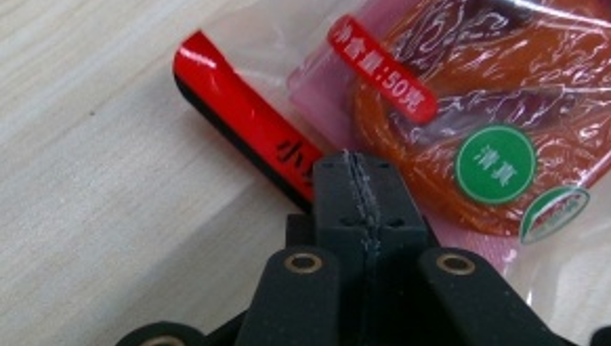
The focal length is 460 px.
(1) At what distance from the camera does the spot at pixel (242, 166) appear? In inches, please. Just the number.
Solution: 4.9
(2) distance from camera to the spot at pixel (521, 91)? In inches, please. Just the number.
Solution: 3.3
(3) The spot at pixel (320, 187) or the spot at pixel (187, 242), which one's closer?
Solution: spot at pixel (320, 187)
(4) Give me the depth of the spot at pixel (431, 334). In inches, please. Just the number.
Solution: 2.6
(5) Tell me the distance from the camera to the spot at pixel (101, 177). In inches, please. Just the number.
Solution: 4.6
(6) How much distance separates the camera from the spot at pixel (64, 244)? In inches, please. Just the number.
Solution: 4.4
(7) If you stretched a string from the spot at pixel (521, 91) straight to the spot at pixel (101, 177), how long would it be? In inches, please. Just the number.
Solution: 3.9
